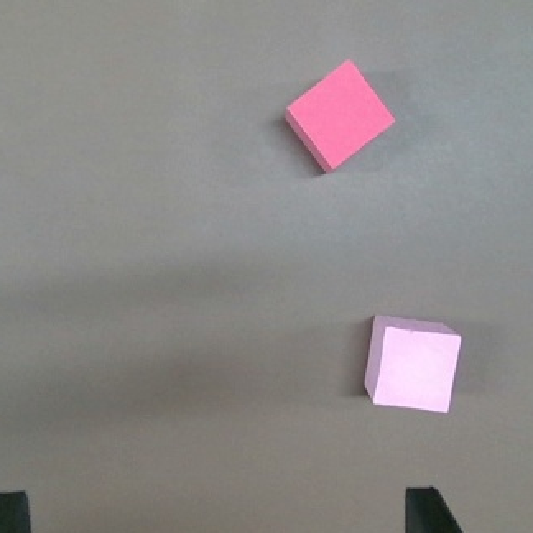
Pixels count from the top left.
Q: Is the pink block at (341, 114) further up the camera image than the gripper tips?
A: Yes.
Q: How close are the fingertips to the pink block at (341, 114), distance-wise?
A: Around 36.9 cm.
